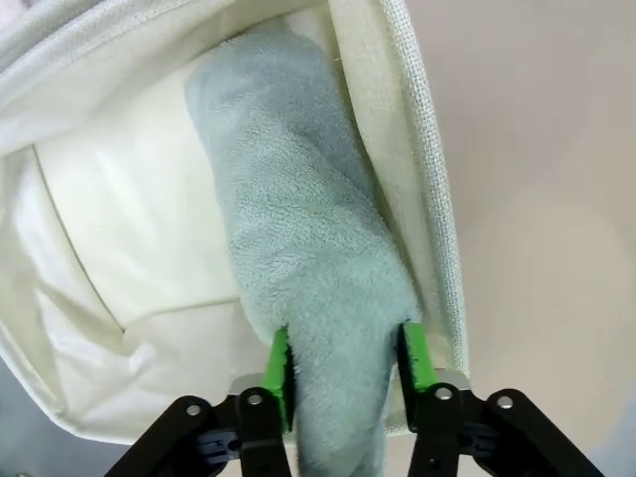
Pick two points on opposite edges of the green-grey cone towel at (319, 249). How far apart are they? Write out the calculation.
True size ≈ 6.6 cm
Opposite edges: (237, 278), (387, 227)
Size in pixels = √((387 - 237)² + (278 - 227)²) = 158 px
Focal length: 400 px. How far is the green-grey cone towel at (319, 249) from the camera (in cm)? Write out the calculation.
Depth = focal length × true size / size in pixels = 400 × 6.6 / 158 = 16.7 cm
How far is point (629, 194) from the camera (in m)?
0.277
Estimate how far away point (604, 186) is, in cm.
27.4
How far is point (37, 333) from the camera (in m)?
0.231
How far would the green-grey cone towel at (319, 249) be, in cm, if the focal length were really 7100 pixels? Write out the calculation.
Depth = focal length × true size / size in pixels = 7100 × 6.6 / 158 = 296.6 cm
